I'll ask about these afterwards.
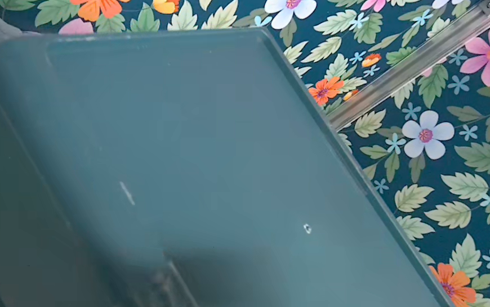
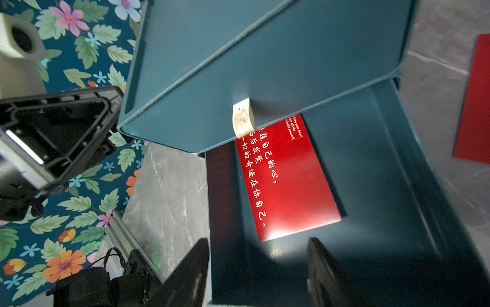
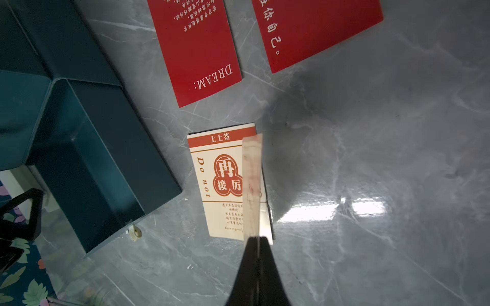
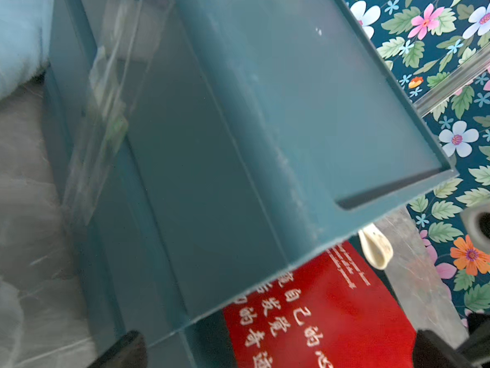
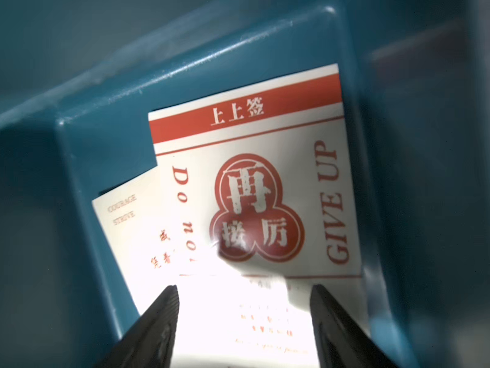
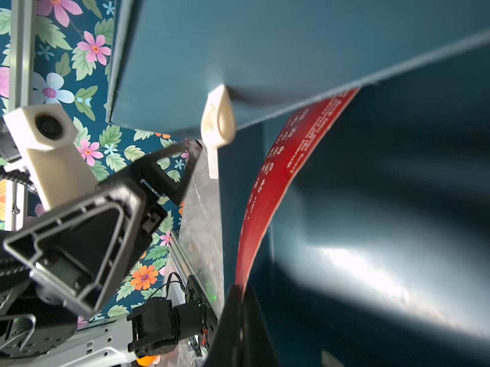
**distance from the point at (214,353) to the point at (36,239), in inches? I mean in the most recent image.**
4.6 inches

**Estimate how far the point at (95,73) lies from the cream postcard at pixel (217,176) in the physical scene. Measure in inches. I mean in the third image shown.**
8.4 inches

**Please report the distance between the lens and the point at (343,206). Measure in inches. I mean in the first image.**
8.3 inches

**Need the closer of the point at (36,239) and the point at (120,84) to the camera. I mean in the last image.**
the point at (120,84)

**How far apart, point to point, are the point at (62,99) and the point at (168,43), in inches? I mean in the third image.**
6.2 inches

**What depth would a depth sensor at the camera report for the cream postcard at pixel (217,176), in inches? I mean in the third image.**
9.0 inches

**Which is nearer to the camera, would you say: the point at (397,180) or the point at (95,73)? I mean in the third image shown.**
the point at (397,180)

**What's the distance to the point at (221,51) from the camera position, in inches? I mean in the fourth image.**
3.3 inches

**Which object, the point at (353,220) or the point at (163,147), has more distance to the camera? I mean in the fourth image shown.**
the point at (163,147)

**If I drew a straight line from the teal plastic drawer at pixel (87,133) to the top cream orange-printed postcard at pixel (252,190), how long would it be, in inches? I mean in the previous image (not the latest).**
4.2 inches

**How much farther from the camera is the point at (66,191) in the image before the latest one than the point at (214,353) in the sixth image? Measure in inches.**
2.5 inches

